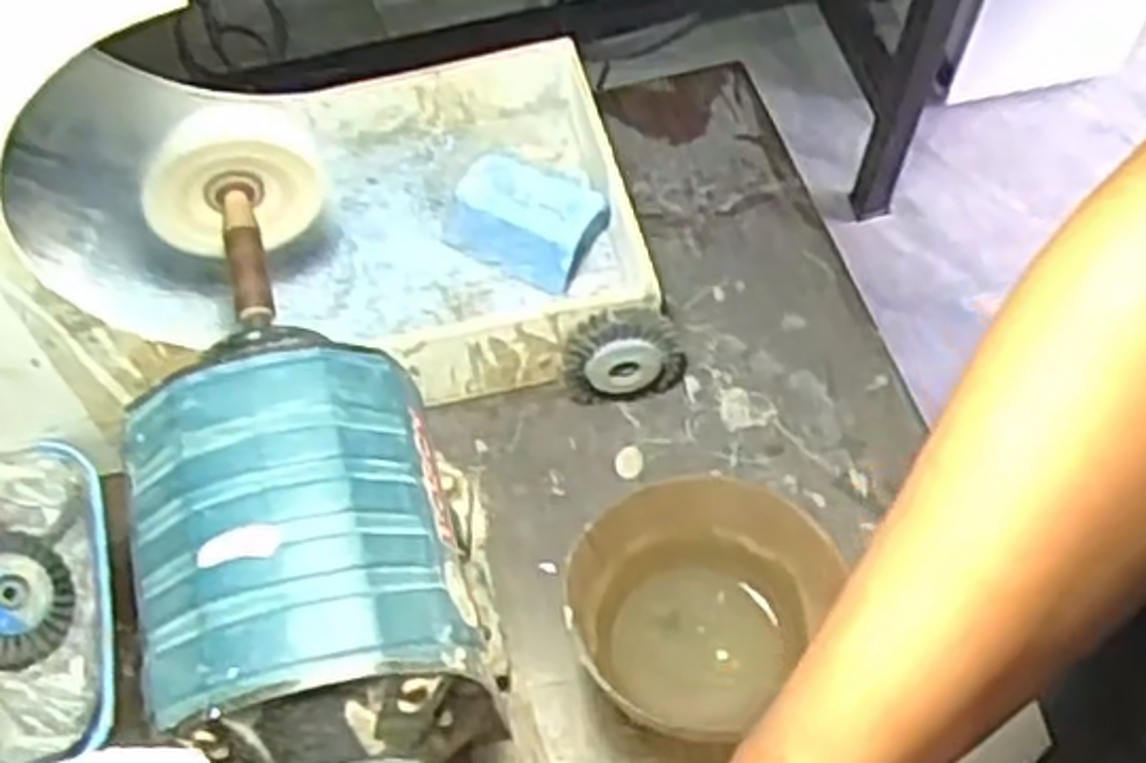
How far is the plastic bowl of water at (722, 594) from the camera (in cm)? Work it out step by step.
Endpoints: (772, 489), (625, 717)
True size ≈ 12.8 cm
Size in pixels = √((772 − 625)² + (717 − 489)²) = 271 px
Focal length ≈ 1270 px
Depth = focal length × true size ÷ size in pixels = 1270 × 12.8 ÷ 271 = 60.0 cm
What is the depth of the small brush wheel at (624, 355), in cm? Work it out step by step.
Endpoints: (563, 355), (685, 355)
True size ≈ 6.5 cm
Size in pixels = 685 − 563 = 122 px
Depth = focal length × true size ÷ size in pixels = 1270 × 6.5 ÷ 122 = 67.7 cm
